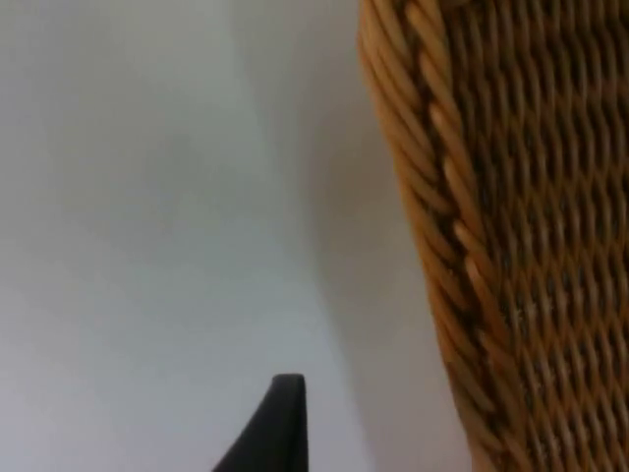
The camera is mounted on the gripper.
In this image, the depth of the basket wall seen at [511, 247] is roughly 19.2 centimeters.
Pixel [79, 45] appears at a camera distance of 16.8 centimeters.
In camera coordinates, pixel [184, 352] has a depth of 18.7 centimeters.
